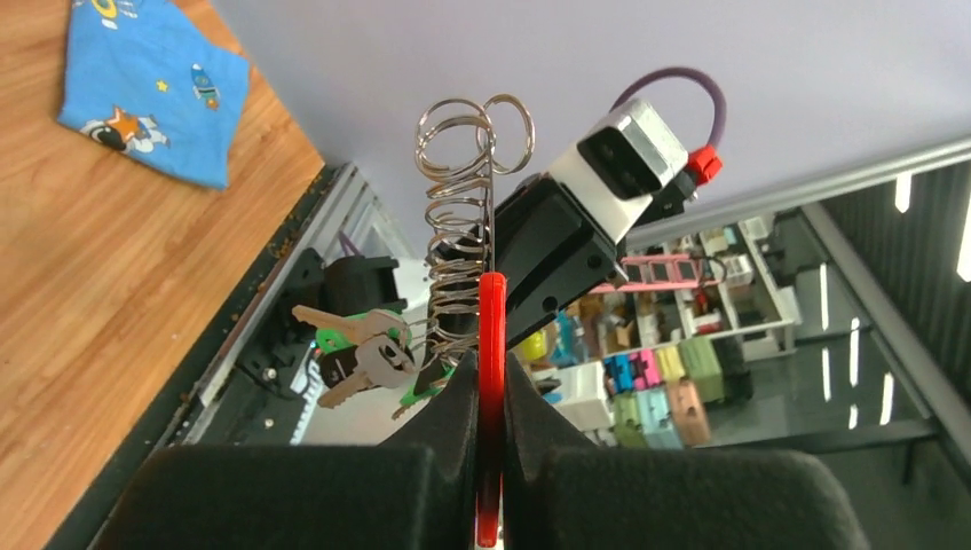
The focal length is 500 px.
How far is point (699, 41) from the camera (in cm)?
63.6
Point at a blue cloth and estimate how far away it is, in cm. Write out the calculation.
Pixel: (156, 86)
Opposite edges: (67, 66), (242, 105)
Apparent span = √((242 - 67)² + (105 - 66)²) = 179 px
Real span ≈ 16.9 cm
Depth = focal length × real span / apparent span = 500 × 16.9 / 179 = 47.2 cm
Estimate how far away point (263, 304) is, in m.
0.560
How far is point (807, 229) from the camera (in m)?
4.371
